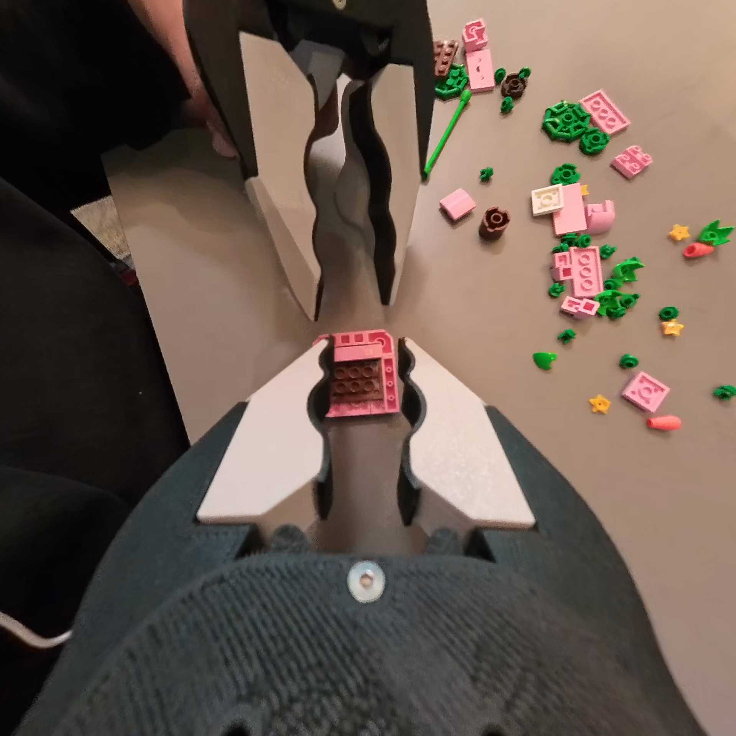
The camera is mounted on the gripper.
Distance of the pink smooth tile located at (458, 204) from the lens? A rough figure will do.
Answer:
Approx. 20 cm.
Camera distance of the green stem located at (445, 136)? A rough figure will do.
Answer:
Approx. 21 cm.
Need depth of the point at (561, 212) from the camera. A rough figure will do.
Answer:
Approx. 19 cm.
Does the point at (419, 40) appear deeper in the image than the point at (694, 75)? Return a boolean.
Answer:
False
What is the distance between the camera and the point at (379, 355)? A rough figure will do.
Answer:
Approx. 17 cm.
